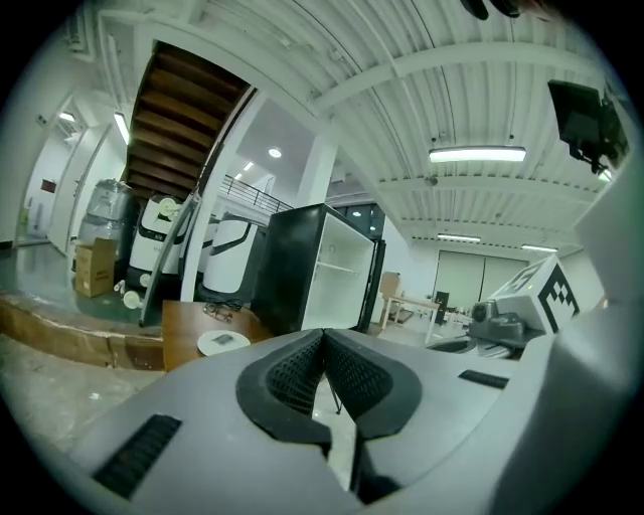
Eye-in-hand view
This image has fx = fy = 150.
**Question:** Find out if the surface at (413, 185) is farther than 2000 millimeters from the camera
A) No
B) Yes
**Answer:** B

